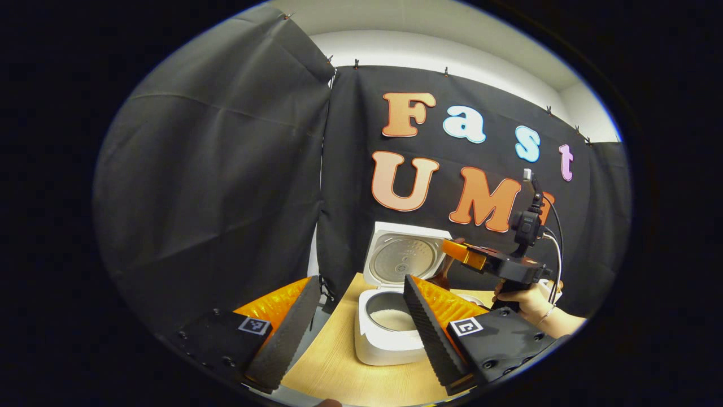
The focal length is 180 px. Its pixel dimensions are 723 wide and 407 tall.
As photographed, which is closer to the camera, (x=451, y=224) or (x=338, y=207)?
(x=451, y=224)

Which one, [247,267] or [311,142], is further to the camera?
[311,142]

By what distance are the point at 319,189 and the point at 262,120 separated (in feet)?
1.874

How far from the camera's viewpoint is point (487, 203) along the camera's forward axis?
73.6cm

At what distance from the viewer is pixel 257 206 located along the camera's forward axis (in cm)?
56.5

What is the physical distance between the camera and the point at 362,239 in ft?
3.330

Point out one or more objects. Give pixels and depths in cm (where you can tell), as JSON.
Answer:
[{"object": "cooker", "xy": [390, 333], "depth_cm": 33.5}, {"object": "table", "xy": [339, 368]}]

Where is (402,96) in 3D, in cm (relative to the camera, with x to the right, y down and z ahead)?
(22.8, -67.9, 80.2)

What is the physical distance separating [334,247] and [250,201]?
640mm

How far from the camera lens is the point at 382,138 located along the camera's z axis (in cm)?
87.6

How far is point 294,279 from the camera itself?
87.8 centimetres

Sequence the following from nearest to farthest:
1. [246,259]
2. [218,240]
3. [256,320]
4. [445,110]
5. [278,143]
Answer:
[256,320] → [218,240] → [246,259] → [278,143] → [445,110]

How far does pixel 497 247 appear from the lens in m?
0.745

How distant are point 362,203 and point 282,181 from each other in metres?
0.455

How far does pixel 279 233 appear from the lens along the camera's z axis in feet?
2.350

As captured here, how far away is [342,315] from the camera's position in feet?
1.720

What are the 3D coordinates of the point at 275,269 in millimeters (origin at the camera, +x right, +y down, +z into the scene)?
(-384, 323, 704)

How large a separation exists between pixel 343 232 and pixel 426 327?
0.976 m
